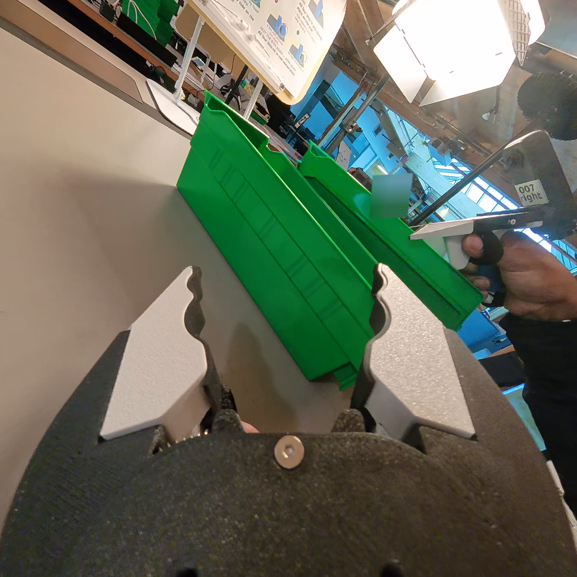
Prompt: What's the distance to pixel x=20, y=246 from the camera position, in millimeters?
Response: It's roughly 133 mm from the lens.

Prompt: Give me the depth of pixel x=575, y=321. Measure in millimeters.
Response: Roughly 278 mm from the viewpoint.

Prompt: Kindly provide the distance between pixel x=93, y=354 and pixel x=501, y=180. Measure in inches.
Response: It's about 271.9 in.

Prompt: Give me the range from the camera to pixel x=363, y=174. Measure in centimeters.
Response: Looks like 197.5 cm.

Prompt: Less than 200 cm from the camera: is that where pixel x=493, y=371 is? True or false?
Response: true

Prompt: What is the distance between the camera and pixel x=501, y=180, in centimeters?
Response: Maybe 492.5 cm.

